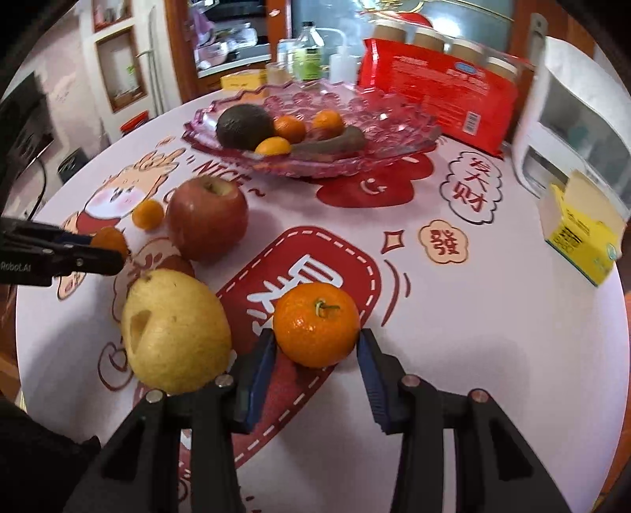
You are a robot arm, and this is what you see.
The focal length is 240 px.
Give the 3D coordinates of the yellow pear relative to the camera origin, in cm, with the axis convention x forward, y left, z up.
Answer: (9.5, 6.5, -2.3)
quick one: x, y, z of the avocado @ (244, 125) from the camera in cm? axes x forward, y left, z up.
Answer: (18.1, 6.5, 13.1)
